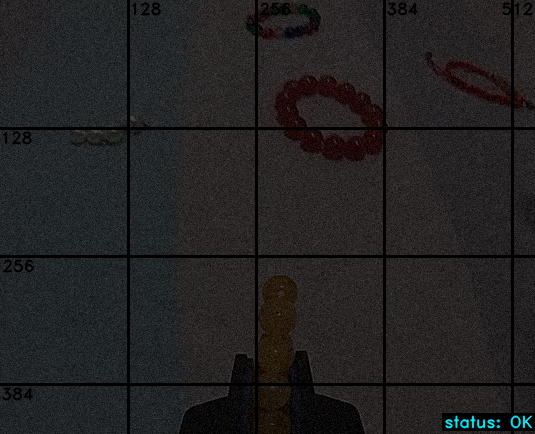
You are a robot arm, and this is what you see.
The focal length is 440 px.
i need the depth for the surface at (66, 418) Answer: 16.3 centimetres
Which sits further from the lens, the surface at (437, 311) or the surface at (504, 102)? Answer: the surface at (504, 102)
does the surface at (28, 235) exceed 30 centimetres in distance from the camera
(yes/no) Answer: no
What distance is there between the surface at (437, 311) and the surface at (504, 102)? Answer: 20.9 centimetres
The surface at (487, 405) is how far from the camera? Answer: 17.8 centimetres
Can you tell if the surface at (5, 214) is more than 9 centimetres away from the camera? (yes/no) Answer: yes
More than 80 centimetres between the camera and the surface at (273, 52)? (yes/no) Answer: no
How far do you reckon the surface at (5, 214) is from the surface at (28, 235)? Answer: 2.4 centimetres
